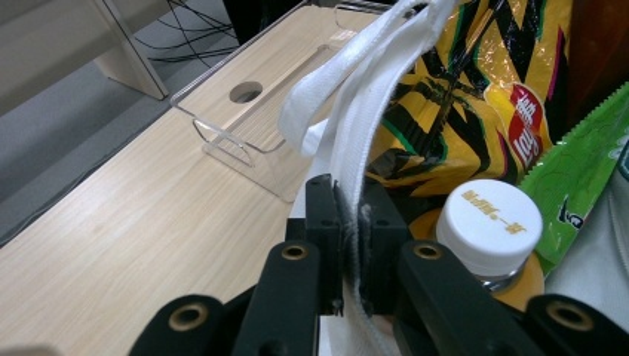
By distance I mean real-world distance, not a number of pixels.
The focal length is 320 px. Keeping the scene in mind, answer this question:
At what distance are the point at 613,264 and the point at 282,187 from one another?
271 millimetres

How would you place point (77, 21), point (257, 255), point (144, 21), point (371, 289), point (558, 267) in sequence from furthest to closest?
point (144, 21), point (77, 21), point (257, 255), point (558, 267), point (371, 289)

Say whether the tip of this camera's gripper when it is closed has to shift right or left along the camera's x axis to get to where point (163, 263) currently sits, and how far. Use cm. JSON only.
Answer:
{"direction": "left", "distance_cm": 15.5}

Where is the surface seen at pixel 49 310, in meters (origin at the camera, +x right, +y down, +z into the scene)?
(-0.247, 0.124, 0.299)

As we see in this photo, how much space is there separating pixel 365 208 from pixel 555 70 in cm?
16.1

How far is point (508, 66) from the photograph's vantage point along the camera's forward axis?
17.1 centimetres

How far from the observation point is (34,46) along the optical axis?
1.147 m

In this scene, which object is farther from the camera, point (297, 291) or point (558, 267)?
point (558, 267)

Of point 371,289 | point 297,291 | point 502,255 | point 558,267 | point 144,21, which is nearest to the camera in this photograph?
point 297,291

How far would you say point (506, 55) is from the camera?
0.171m

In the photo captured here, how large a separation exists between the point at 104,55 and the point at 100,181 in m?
1.606

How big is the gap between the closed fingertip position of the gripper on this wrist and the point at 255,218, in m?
0.225

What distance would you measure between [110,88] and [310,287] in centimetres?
211.9

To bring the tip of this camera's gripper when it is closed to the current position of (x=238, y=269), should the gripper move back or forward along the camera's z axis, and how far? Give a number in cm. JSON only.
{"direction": "forward", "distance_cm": 18.1}

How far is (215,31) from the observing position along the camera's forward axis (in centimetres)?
188.4

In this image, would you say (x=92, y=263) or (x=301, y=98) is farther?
(x=92, y=263)

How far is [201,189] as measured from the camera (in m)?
0.361

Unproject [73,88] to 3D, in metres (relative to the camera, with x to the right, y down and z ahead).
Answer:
(-1.385, -0.519, 1.837)

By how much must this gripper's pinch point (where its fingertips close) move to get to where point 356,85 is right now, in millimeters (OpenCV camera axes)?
(6, -42, 7)

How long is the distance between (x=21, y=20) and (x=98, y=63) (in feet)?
2.278

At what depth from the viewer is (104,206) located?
1.207 ft

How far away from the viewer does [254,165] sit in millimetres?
311

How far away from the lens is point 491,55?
0.170m

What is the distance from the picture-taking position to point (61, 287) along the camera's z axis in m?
0.312

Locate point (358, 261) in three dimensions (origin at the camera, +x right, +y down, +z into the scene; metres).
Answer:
(0.012, 0.022, 0.086)

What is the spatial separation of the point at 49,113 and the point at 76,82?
0.870ft
